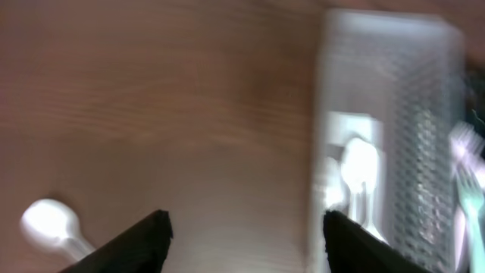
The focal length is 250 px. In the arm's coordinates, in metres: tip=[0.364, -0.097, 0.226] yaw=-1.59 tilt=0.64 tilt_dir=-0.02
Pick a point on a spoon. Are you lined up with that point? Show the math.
Spoon: at (49, 222)
Spot straight below the gripper: (242, 194)
Offset right in the picture ≈ -0.251 m
Offset up in the picture ≈ -0.041 m
Picture right, in the arm's axes = (cos(yaw), sin(yaw)) = (cos(-1.59), sin(-1.59)) = (-0.019, -1.000)
Picture up, in the arm's axes = (-sin(yaw), cos(yaw)) = (1.000, -0.019)
Move = offset right · picture right + offset up · picture up = -0.251 · (-0.019, -1.000) + (-0.041) · (1.000, -0.019) = (-0.036, 0.252) m
Target = tip + move = (0.364, -0.097) + (-0.036, 0.252) = (0.328, 0.155) m
Length of the move = √((-0.036)² + 0.252²) = 0.255 m
Lined up (within 0.02 m)? 0.255 ≥ 0.02, so no
